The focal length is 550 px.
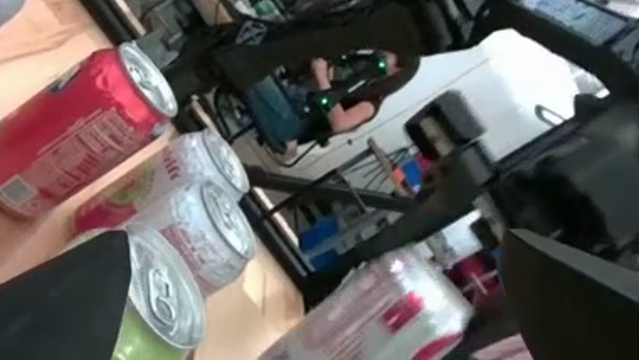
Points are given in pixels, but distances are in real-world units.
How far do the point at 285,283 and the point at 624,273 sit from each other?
2.428 feet

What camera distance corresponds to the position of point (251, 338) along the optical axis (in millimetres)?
443

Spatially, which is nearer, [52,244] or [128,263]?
[128,263]

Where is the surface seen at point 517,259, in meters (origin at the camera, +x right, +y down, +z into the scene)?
(0.036, 0.015, 0.106)

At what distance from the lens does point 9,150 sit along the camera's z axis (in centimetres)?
31.1

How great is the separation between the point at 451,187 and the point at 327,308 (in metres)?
0.105

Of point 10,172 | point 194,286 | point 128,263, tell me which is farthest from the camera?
point 10,172

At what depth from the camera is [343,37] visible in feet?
1.973

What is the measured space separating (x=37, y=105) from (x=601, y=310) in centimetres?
32.2

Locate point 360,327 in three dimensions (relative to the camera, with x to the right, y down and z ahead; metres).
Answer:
(0.023, 0.084, 0.318)

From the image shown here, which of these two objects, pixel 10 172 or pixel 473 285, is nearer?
pixel 10 172

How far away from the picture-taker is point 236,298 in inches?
18.35

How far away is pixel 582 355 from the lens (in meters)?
0.088

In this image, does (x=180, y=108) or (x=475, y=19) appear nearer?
(x=475, y=19)

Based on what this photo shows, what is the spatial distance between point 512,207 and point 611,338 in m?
0.261

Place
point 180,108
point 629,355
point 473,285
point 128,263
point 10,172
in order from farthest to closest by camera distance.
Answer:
point 180,108 > point 473,285 > point 10,172 > point 128,263 > point 629,355

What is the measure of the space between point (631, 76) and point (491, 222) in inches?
5.76

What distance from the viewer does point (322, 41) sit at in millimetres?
614

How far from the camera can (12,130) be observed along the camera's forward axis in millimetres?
315

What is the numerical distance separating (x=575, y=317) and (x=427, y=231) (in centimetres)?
25.2

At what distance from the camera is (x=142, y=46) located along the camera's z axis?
0.717m

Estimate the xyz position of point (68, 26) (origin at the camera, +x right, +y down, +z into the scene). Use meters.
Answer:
(-0.292, -0.179, 0.599)

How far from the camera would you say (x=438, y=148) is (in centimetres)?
35.7
